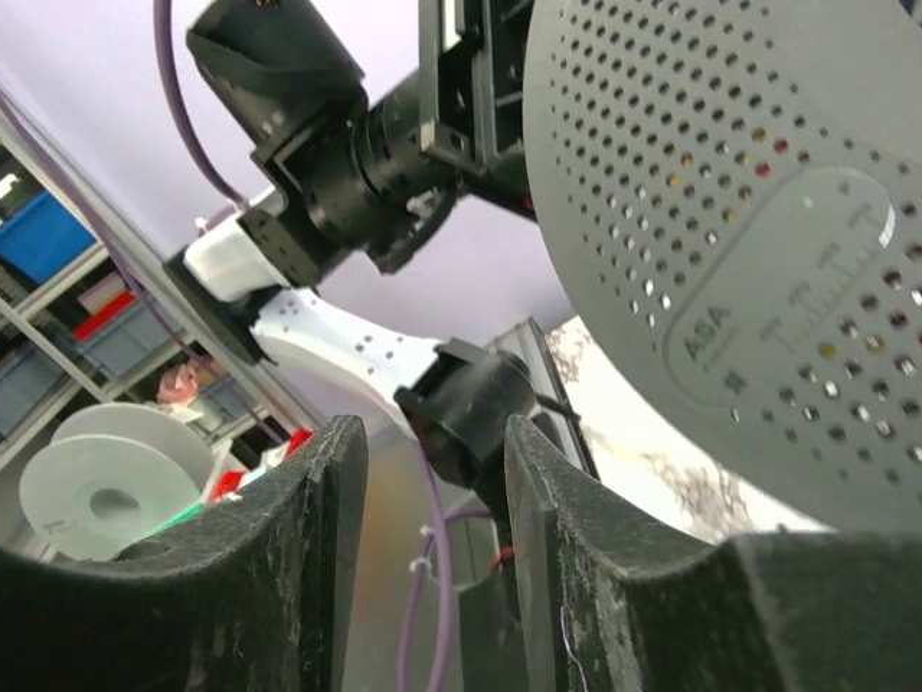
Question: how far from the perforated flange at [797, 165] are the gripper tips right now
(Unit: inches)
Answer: Approximately 3.6 in.

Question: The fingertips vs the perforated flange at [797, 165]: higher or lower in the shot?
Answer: Lower.

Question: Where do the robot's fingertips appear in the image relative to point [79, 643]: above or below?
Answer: Above.

